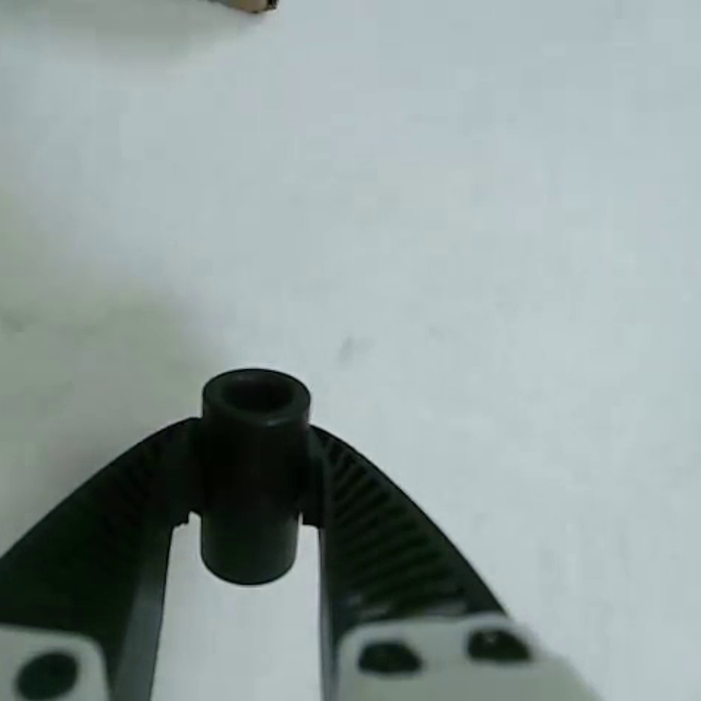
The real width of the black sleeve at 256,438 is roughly 2.1 centimetres.
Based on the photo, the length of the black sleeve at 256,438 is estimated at 4.2 centimetres.
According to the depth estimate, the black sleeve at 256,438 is 11.5 centimetres from the camera.
